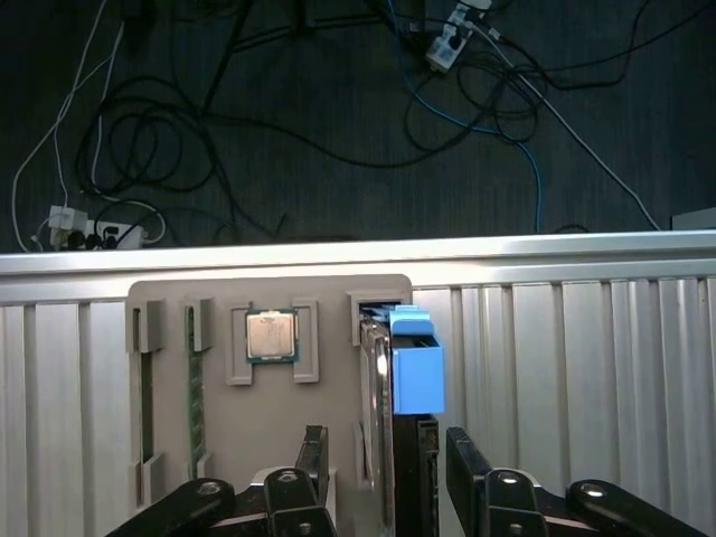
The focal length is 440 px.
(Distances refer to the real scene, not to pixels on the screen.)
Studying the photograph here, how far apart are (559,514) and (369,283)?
23.0 cm

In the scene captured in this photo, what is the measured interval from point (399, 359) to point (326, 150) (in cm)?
102.9

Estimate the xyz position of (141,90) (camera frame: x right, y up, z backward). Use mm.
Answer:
(-558, 473, -1132)

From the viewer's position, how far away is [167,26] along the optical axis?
1.137 metres

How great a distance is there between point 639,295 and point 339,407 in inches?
9.62

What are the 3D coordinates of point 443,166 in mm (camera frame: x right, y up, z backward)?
(221, 278, -1144)

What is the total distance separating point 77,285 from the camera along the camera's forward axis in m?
0.323

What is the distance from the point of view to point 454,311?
0.334m

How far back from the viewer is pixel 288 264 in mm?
330

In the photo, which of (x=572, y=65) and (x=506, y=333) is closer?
(x=506, y=333)

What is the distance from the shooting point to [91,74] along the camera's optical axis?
113.1 centimetres

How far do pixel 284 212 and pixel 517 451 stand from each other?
90.4 centimetres

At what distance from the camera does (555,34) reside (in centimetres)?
115.6

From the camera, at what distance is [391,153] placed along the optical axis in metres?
1.141

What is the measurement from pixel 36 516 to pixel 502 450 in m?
0.343

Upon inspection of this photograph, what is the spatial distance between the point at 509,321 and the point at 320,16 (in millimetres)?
1094

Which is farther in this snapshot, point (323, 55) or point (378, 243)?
point (323, 55)

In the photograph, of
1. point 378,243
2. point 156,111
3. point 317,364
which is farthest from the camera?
point 156,111

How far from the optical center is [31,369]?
0.319 meters

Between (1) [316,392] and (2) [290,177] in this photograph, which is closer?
(1) [316,392]

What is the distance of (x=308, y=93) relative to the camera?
3.735 feet

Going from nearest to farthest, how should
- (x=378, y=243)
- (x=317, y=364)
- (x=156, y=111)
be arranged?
(x=317, y=364), (x=378, y=243), (x=156, y=111)

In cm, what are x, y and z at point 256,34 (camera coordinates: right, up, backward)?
(-26.2, 62.1, -114.0)
